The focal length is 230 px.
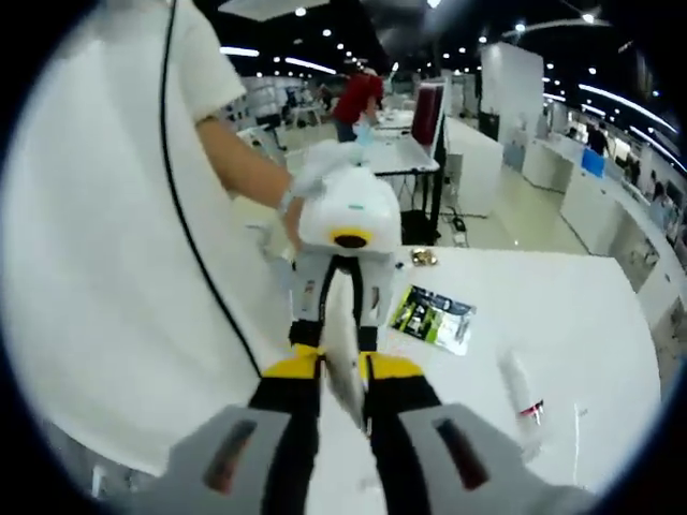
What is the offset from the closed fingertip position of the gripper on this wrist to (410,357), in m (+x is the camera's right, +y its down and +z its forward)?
(0.102, 0.124, 0.222)

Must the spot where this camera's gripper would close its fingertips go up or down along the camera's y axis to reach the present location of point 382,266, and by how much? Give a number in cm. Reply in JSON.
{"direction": "up", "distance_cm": 4.5}

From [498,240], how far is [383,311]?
1905 millimetres

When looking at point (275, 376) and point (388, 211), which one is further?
point (388, 211)

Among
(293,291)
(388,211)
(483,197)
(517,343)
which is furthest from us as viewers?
(483,197)

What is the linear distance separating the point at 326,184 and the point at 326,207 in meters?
0.017

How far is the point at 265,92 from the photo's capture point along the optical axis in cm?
400.6

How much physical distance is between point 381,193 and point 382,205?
11 millimetres

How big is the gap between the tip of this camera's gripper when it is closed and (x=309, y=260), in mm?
89

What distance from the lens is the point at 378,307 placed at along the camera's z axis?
18.3 cm

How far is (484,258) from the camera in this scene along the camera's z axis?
20.04 inches

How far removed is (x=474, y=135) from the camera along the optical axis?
1.643 m

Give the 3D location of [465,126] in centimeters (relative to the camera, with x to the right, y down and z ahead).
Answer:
(143.2, -153.6, 207.8)

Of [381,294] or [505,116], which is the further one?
[505,116]

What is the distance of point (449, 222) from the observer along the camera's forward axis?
72.18 inches

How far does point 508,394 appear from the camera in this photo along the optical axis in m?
0.254

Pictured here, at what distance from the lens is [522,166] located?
8.597 ft

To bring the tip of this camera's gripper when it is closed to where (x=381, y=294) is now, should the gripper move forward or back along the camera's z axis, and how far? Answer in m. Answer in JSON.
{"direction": "forward", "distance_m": 0.058}

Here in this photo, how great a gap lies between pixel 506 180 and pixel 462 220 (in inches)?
63.24

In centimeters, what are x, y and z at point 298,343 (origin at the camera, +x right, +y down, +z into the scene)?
(-3.8, 7.3, 17.1)

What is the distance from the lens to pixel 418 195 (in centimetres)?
200.2

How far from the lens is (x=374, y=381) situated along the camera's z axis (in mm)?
84

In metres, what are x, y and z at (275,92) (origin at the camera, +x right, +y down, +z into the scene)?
(-1.616, -3.759, 4.037)

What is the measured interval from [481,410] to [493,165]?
194.3 cm

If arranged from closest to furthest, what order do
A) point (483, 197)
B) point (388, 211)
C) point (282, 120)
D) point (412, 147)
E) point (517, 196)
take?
point (388, 211), point (412, 147), point (483, 197), point (517, 196), point (282, 120)

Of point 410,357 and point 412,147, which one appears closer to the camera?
point 410,357

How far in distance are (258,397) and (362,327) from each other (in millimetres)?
123
